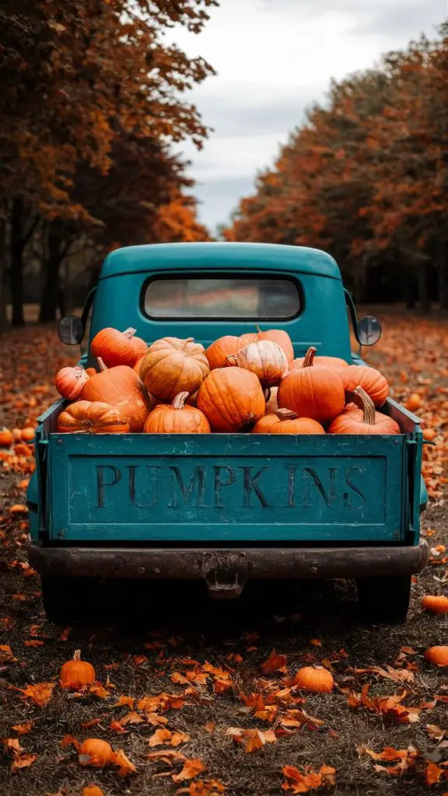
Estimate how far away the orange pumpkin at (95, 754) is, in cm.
341.0
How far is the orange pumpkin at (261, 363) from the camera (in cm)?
470.7
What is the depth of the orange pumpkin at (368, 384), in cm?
484.8
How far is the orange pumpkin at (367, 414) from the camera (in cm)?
452.0
